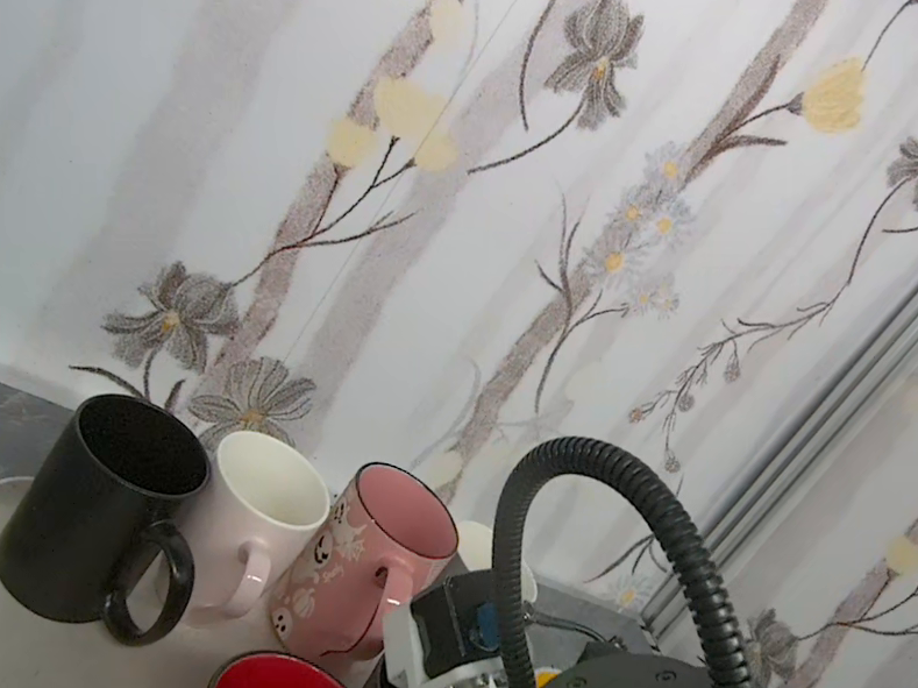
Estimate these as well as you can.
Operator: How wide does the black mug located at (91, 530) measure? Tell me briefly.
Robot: It's about 99 millimetres across.
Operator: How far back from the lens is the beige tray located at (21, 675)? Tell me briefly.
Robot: It's roughly 408 millimetres from the lens.
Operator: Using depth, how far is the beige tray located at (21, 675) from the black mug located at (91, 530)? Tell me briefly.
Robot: Best guess: 74 millimetres.
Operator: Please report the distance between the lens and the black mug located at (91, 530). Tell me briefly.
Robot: 427 millimetres from the camera.
